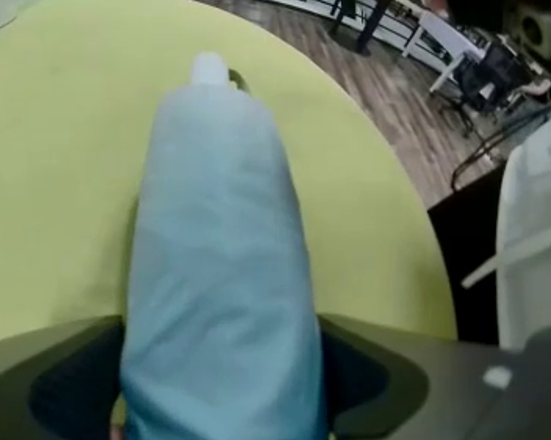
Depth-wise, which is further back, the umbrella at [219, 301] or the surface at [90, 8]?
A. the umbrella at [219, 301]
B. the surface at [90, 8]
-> B
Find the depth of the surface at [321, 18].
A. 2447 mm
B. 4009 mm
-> A
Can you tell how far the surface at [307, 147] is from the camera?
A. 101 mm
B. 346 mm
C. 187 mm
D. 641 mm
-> C
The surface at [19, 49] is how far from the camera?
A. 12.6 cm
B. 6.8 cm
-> A
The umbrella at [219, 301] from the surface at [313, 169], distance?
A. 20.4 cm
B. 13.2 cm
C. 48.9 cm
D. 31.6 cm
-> B
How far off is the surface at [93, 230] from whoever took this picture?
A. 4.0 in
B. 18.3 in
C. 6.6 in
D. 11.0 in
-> A
